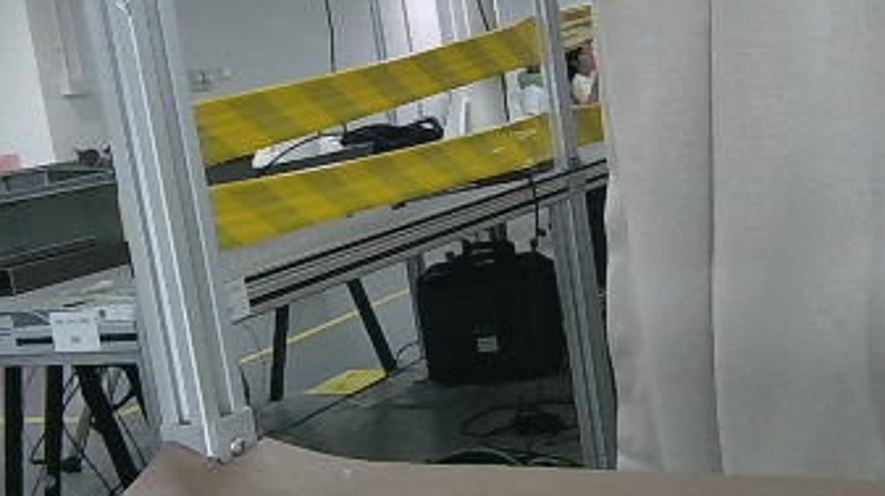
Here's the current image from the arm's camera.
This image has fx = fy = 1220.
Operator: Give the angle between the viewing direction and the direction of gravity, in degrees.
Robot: Approximately 83°
